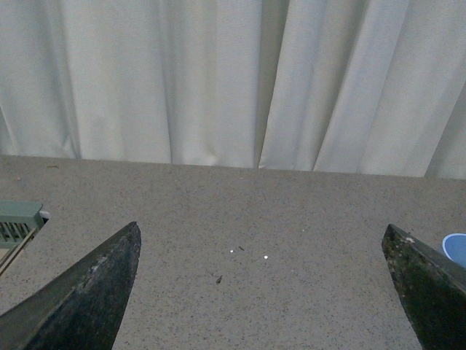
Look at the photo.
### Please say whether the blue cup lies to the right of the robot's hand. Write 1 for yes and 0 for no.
1

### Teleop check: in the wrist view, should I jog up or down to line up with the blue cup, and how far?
18.5 cm down

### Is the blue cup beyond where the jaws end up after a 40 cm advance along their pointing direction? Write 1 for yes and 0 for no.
0

